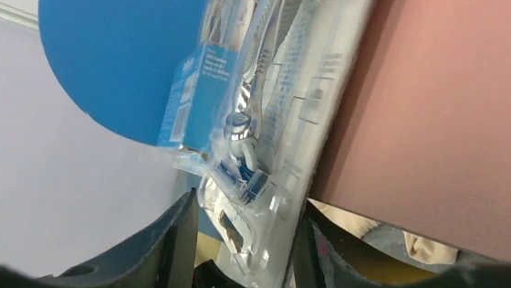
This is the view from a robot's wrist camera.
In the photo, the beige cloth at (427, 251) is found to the right of the gripper.
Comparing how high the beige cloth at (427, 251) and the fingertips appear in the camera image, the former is lower.
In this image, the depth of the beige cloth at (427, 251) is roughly 48.5 cm.
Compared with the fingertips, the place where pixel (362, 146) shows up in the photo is higher.
